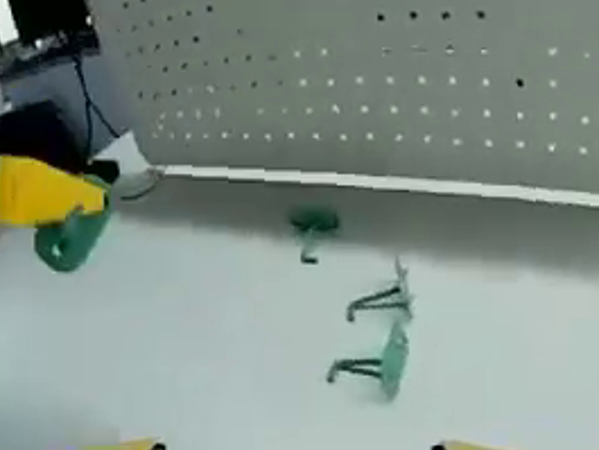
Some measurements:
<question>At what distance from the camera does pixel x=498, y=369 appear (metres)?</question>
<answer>Approx. 0.244m.</answer>
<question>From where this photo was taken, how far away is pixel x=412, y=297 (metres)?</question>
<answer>Approx. 0.305m.</answer>
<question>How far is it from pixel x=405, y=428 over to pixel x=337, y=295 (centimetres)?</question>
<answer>Approx. 11.6cm.</answer>
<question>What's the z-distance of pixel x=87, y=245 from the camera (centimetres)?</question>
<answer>Approx. 18.4cm.</answer>
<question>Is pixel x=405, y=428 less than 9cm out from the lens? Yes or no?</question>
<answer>No.</answer>
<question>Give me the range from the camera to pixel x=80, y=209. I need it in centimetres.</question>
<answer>Approx. 17.7cm.</answer>
